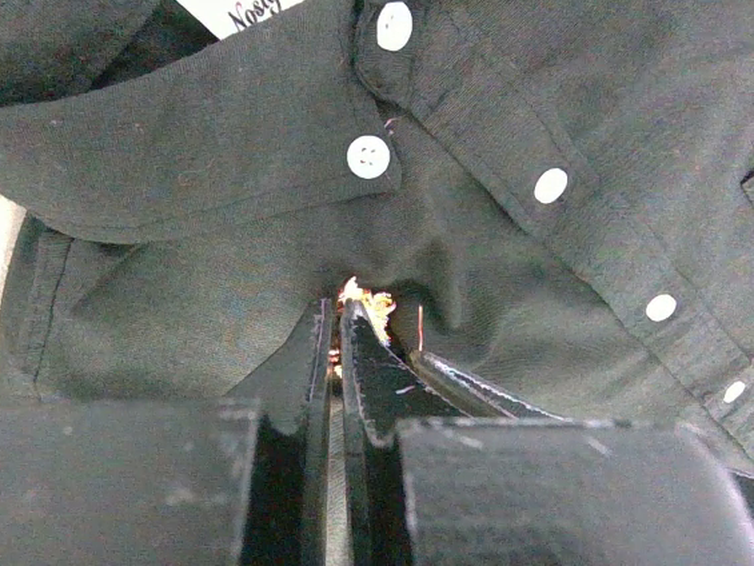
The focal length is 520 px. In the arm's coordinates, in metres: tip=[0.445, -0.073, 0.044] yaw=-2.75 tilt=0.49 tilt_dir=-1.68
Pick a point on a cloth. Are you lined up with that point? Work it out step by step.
Cloth: pixel (174, 158)
Where the gripper would land: (329, 296)
Error right in the image: about -0.038 m
Error up in the image: about 0.048 m
Image right, in the arm's axes = (cos(yaw), sin(yaw)) = (cos(-2.75), sin(-2.75)) = (-0.924, -0.382)
Image up, in the arm's axes = (-sin(yaw), cos(yaw)) = (0.382, -0.924)
Move = error right * image right + error up * image up = -0.038 * (-0.924, -0.382) + 0.048 * (0.382, -0.924) = (0.053, -0.030) m
Goal = tip + move = (0.445, -0.073) + (0.053, -0.030) = (0.498, -0.103) m
Distance to move = sqrt(0.053^2 + (-0.030)^2) = 0.061 m
Lined up (within 0.02 m)? 0.061 >= 0.02, so no
